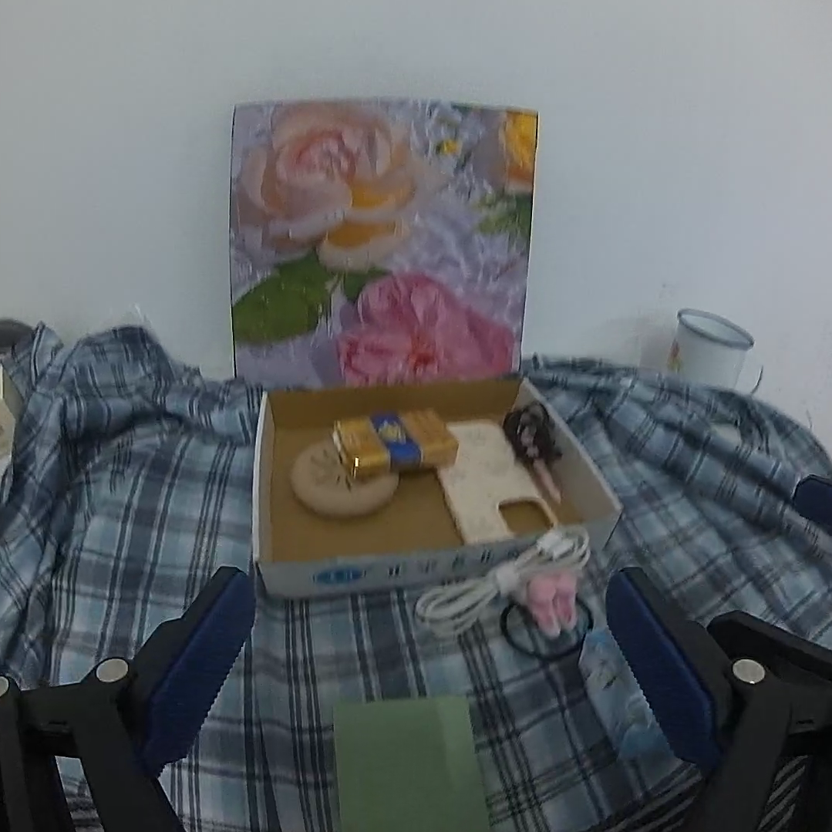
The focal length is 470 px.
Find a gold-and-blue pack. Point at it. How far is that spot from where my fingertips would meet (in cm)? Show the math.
Where the fingertips would meet: at (431, 561), depth ≈ 13.1 cm
Gold-and-blue pack: at (395, 440), depth ≈ 34.9 cm
Ahead = object depth - fingertip depth = 34.9 - 13.1 = 21.8 cm
Right of the fingertips ≈ -2.7 cm
Down from the fingertips ≈ -3.3 cm
Straight-line distance = √(ahead² + right² + down²) = √(21.8² + (-2.7)² + (-3.3)²) = 22.2 cm
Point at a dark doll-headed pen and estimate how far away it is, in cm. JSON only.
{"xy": [533, 444], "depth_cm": 39.6}
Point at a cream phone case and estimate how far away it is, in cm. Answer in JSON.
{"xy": [487, 486], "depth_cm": 35.1}
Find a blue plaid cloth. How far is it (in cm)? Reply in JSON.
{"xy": [109, 506], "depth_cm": 28.7}
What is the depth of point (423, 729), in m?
0.201
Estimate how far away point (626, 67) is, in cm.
37.5
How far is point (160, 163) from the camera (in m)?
0.355
